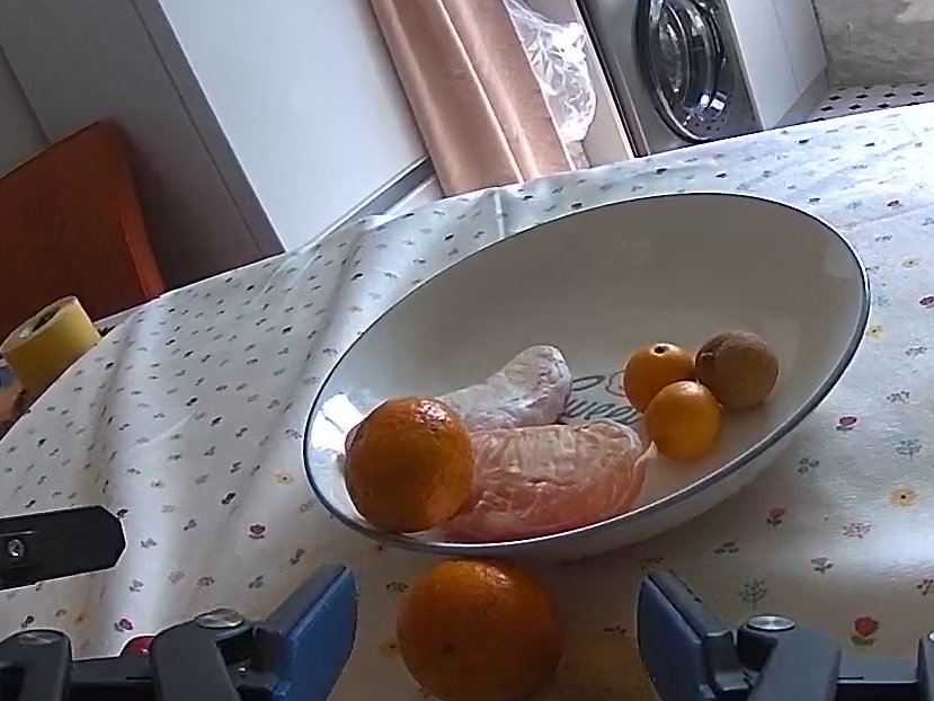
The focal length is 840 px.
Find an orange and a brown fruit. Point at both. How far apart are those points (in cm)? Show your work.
Orange: at (478, 627), depth ≈ 20.3 cm
Brown fruit: at (735, 363), depth ≈ 26.1 cm
Difference across the image ≈ 10.5 cm
Depth difference = 26.1 − 20.3 = 5.8 cm
Straight-line distance = √(difference across the image² + depth difference²) = √(10.5² + 5.8²) = 12.0 cm
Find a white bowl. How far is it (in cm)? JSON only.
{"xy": [603, 282], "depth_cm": 35.7}
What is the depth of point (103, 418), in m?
0.492
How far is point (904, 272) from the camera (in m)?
0.308
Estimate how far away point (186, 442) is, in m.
0.426
